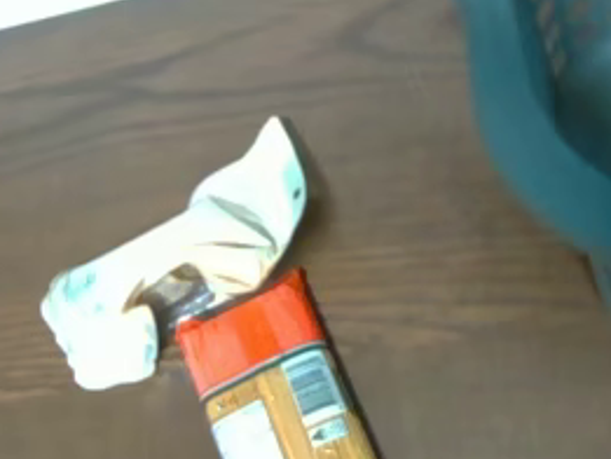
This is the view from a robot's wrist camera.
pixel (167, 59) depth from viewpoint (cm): 66.4
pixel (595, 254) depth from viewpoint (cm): 18.9
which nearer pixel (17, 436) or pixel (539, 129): pixel (539, 129)
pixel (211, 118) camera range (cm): 62.0
